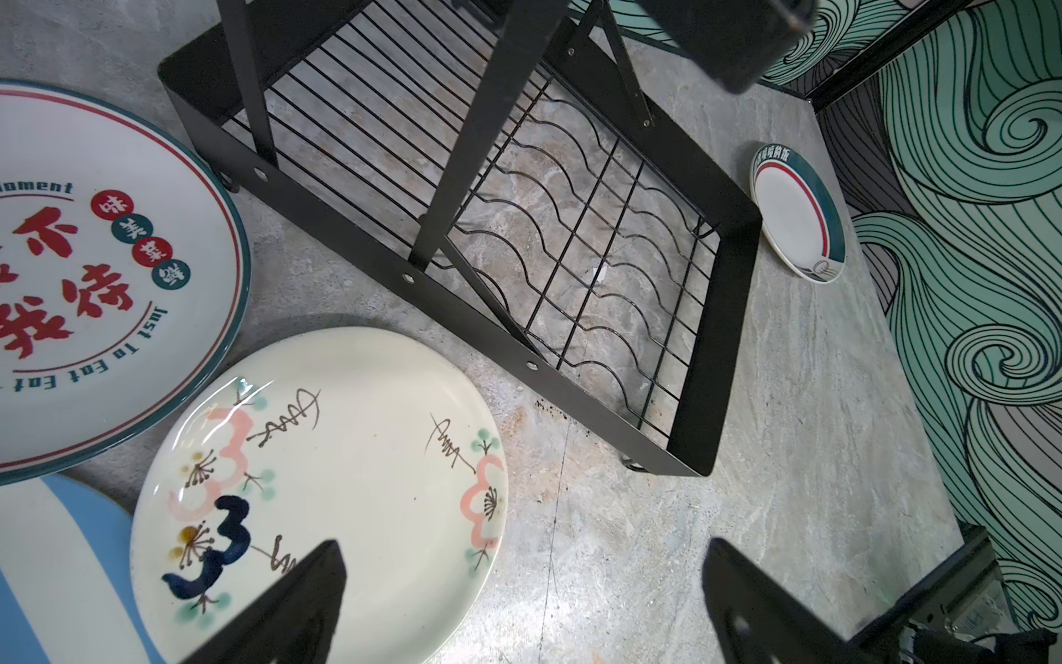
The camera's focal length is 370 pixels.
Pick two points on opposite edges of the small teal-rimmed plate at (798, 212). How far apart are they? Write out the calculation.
Actual size: about 20.2 cm
Edges: (764, 145), (829, 282)
Size in the image = sqrt((829 - 764)^2 + (282 - 145)^2) = 152 px
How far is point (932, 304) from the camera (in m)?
0.608
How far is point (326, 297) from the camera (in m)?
0.264
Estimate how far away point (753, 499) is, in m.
0.386
